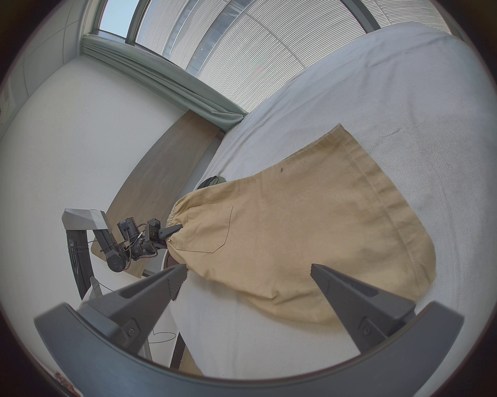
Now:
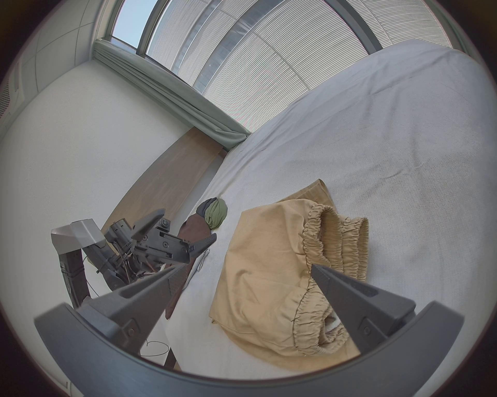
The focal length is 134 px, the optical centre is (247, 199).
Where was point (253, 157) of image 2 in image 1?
[251, 133]
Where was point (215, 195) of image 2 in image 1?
[215, 173]
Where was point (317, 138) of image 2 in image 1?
[315, 108]
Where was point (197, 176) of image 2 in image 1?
[195, 159]
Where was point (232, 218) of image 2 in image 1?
hidden
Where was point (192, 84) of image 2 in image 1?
[184, 68]
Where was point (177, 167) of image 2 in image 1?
[174, 151]
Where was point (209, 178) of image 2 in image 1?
[207, 161]
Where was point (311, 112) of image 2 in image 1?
[309, 87]
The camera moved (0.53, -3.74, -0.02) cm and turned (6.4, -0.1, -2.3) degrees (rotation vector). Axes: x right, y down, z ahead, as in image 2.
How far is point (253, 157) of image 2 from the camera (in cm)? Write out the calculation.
Same point in image 1: (251, 133)
Lens distortion: small
Without the rotation = (251, 133) rotated by (-6.4, 0.1, 2.3) degrees = (253, 151)
Disparity in y = 151 − 157 = -6 px, too small to triangulate
Estimated depth ≈ 64.3 cm
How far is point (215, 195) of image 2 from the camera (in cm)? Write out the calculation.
Same point in image 1: (215, 173)
Lens distortion: small
Without the rotation = (215, 173) rotated by (-6.4, 0.1, 2.3) degrees = (217, 187)
Disparity in y = 187 − 195 = -8 px, too small to triangulate
Estimated depth ≈ 71.4 cm
